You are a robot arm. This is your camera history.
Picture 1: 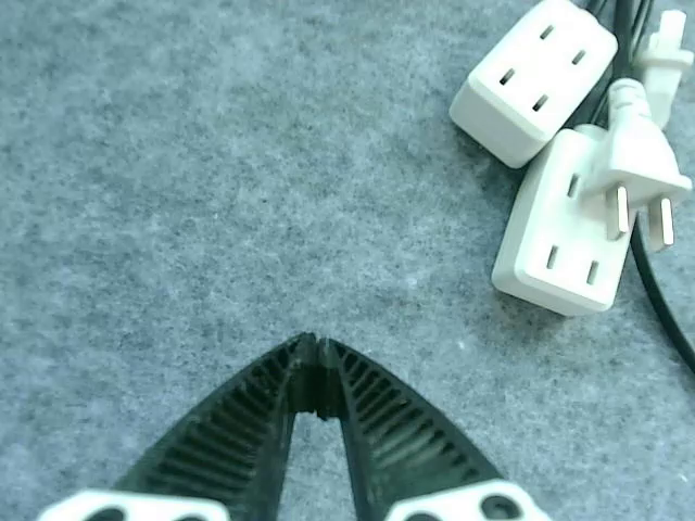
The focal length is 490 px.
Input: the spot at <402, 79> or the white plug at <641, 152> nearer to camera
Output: white plug at <641, 152>
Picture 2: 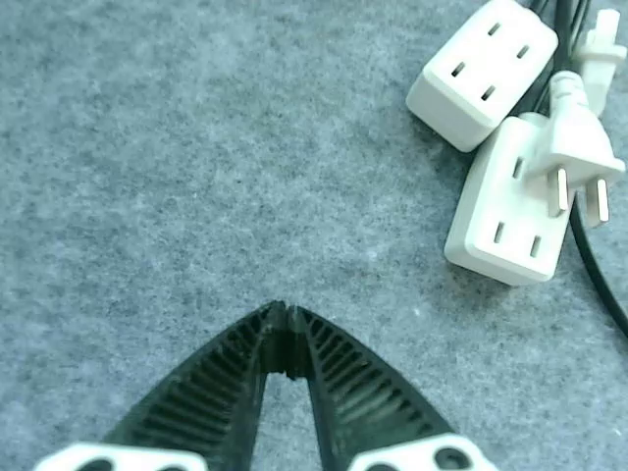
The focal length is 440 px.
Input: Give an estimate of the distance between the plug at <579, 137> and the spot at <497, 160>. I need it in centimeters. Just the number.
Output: 2.2
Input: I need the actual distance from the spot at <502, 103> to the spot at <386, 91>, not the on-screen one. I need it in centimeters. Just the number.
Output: 3.9
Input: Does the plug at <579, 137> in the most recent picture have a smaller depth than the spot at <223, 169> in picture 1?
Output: Yes.
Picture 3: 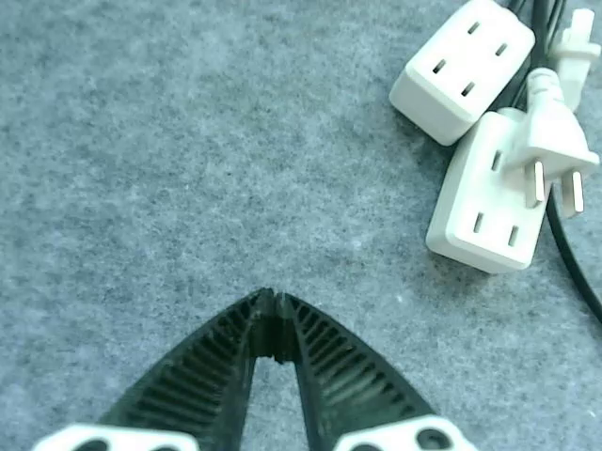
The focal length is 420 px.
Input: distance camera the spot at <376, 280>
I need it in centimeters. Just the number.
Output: 14.3
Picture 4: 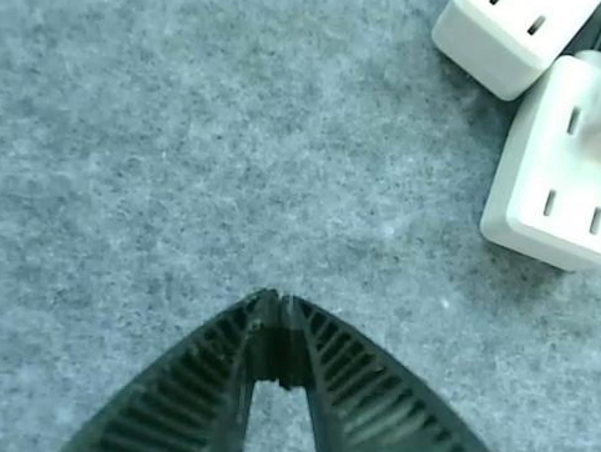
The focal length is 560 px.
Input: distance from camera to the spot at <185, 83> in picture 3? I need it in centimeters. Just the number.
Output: 15.0
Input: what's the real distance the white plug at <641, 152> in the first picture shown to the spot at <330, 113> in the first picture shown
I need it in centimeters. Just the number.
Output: 8.7
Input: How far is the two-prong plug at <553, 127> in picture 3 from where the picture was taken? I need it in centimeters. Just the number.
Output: 12.5
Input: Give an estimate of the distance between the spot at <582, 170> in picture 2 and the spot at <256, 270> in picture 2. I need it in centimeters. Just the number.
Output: 10.0
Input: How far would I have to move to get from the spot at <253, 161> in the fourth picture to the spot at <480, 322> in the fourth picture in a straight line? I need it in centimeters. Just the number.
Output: 7.1
